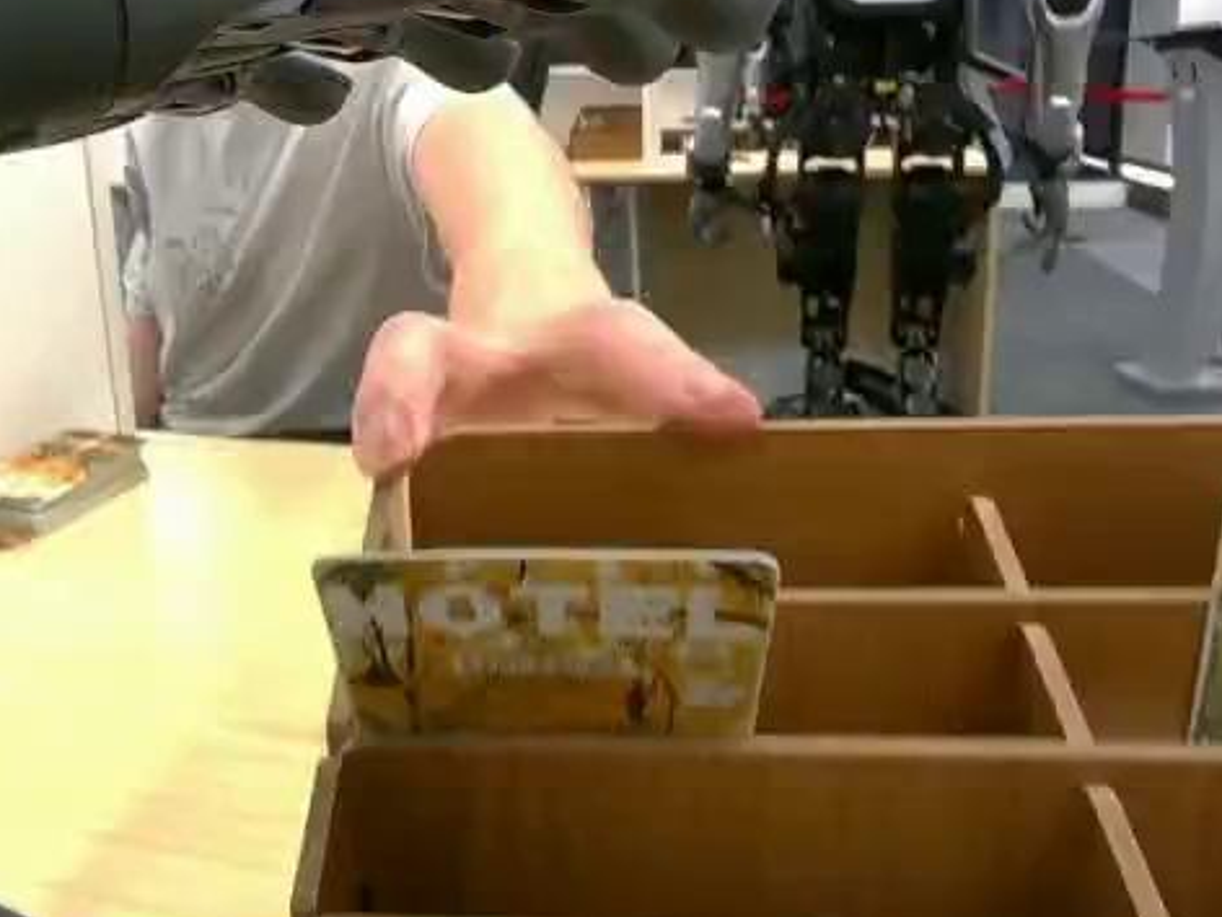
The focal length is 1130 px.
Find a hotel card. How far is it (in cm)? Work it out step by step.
Location: (544, 638)
Endpoints: (332, 643), (767, 643)
Span in pixels = 767 - 332 = 435 px
Physical span ~ 5.6 cm
Distance = focal length * physical span / span in pixels = 1130 * 5.6 / 435 = 14.5 cm
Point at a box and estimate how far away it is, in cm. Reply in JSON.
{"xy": [822, 830], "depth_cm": 15.3}
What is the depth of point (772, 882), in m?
0.16
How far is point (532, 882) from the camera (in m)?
0.16
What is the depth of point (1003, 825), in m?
0.15
